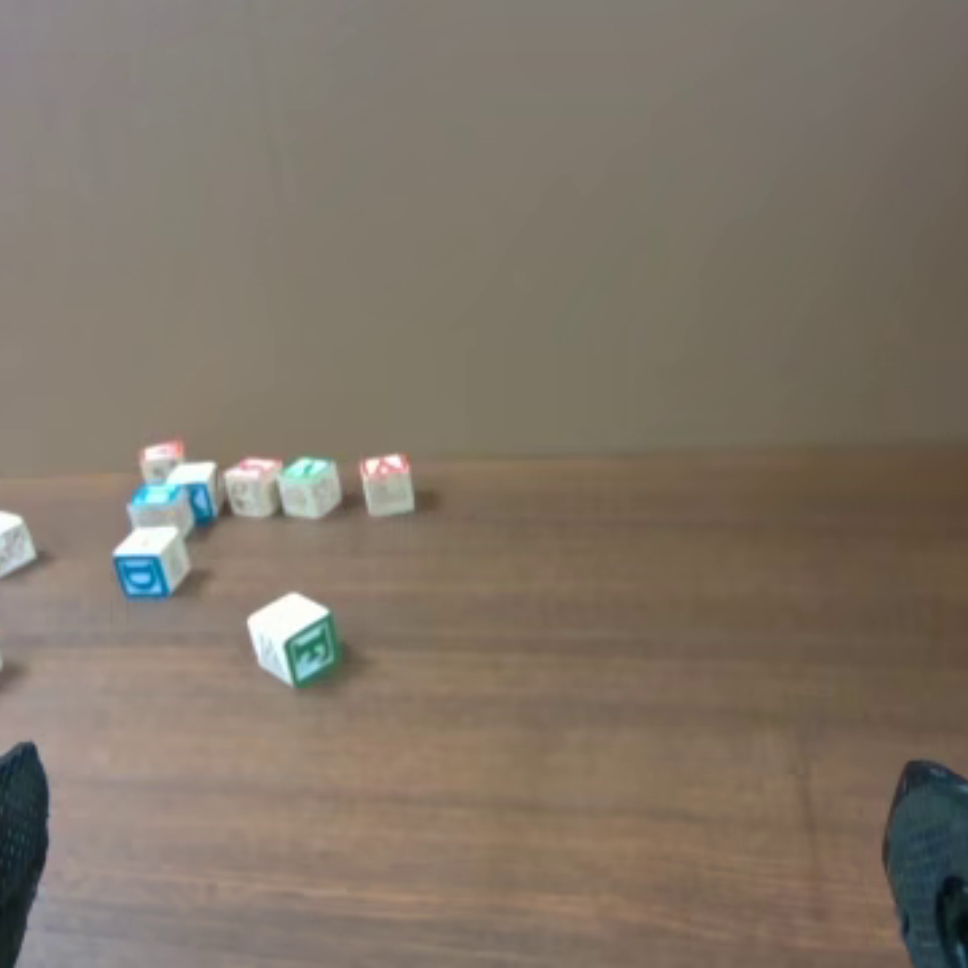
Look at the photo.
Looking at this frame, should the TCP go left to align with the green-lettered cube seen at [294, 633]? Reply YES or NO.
YES

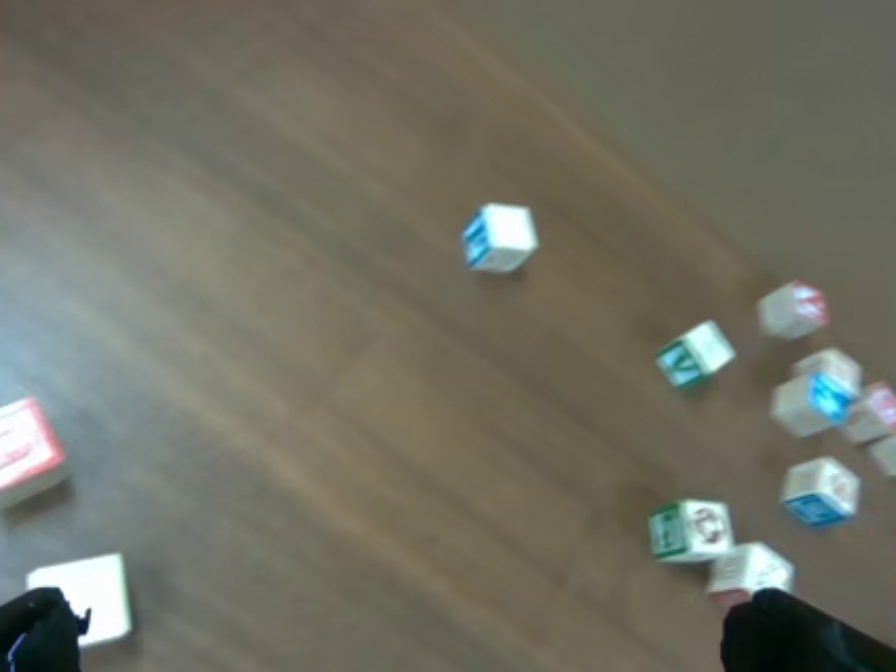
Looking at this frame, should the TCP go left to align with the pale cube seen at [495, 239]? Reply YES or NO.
NO

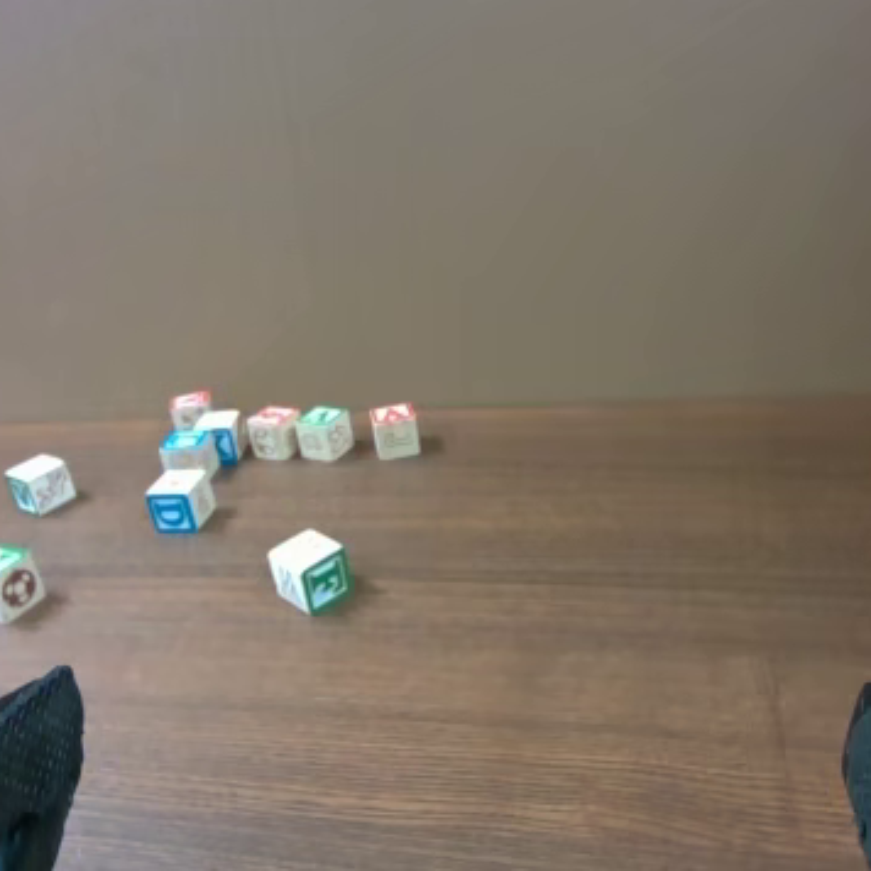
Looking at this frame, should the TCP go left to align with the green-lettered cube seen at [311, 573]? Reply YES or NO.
YES

